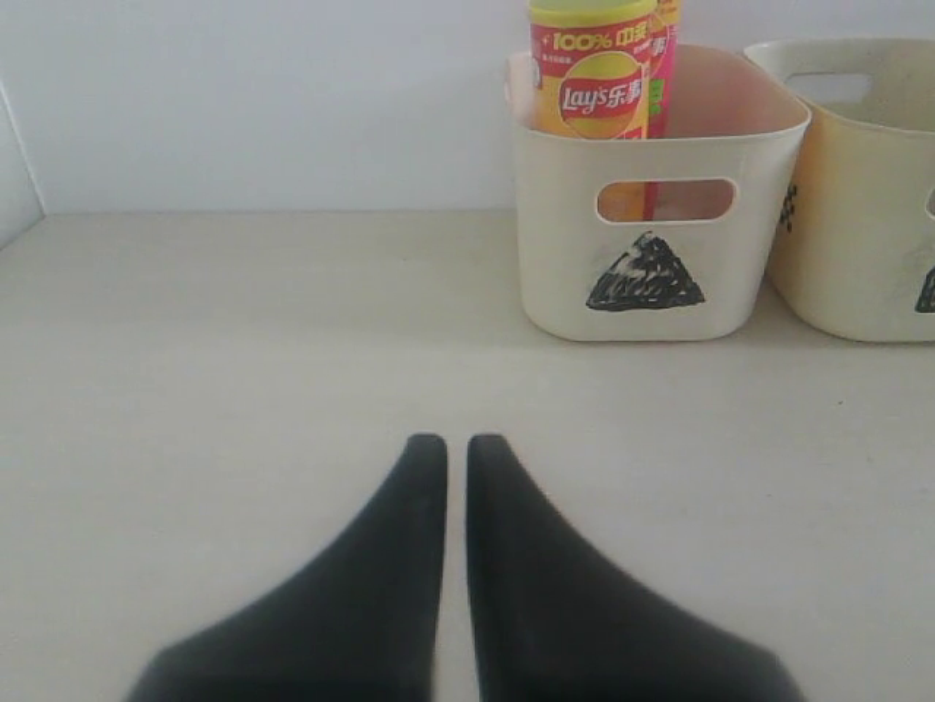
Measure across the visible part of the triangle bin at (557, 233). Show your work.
Actual size: about 16.1 cm
Edges: (516, 203), (787, 187)
Size in pixels = sqrt((787 - 516)^2 + (203 - 187)^2) = 271 px
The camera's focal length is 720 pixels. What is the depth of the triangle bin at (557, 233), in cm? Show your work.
Depth = focal length * actual size / size in pixels = 720 * 16.1 / 271 = 42.8 cm
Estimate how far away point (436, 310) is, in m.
0.53
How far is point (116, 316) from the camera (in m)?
0.55
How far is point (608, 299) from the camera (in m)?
0.46
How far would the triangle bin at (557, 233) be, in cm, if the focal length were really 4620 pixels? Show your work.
Depth = focal length * actual size / size in pixels = 4620 * 16.1 / 271 = 274.5 cm
